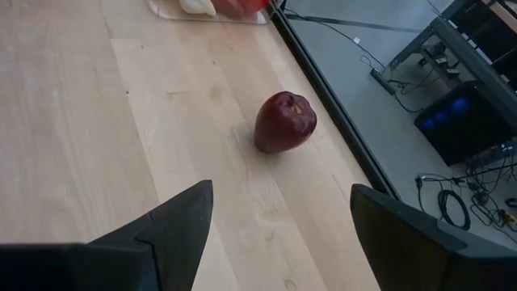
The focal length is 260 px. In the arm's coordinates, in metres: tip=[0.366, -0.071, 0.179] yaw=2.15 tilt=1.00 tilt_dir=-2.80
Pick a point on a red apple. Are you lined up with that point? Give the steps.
Red apple: at (284, 121)
Spot straight below the gripper: (207, 267)
Gap right in the picture ≈ 0.059 m
Gap up in the picture ≈ 0.145 m
Picture right, in the arm's axes = (cos(yaw), sin(yaw)) = (cos(2.15), sin(2.15)) = (-0.547, 0.837)
Picture up, in the arm's axes = (-sin(yaw), cos(yaw)) = (-0.837, -0.547)
Move = gap right * picture right + gap up * picture up = 0.059 * (-0.547, 0.837) + 0.145 * (-0.837, -0.547) = (-0.154, -0.030) m
Goal = tip + move = (0.366, -0.071) + (-0.154, -0.030) = (0.212, -0.101) m
Distance to move = sqrt((-0.154)^2 + (-0.030)^2) = 0.157 m
Lined up (within 0.02 m)? 0.157 >= 0.02, so no
